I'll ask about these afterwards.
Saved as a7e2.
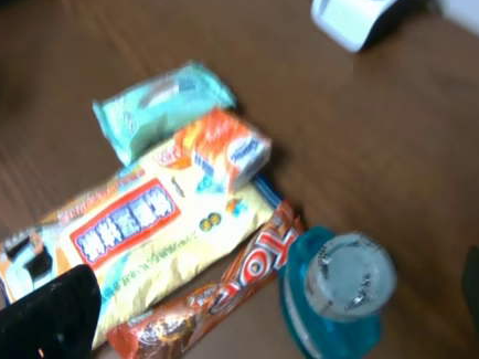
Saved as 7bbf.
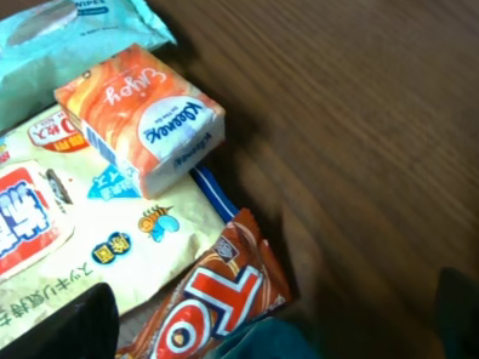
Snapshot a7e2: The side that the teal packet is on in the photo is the left.
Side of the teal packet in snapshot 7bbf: left.
